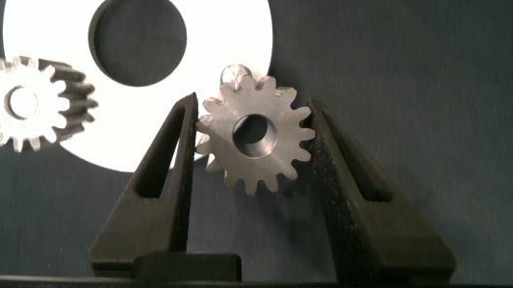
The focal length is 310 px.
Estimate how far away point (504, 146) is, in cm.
17.7
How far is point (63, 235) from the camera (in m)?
0.175
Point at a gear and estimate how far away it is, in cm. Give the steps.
Location: (36, 105)
Endpoints: (32, 59), (37, 149)
Apparent size = √((37 - 32)² + (149 - 59)²) = 90 px
Physical size ≈ 4.1 cm
Depth = focal length × physical size / apparent size = 310 × 4.1 / 90 = 14.1 cm
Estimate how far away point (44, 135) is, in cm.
14.1
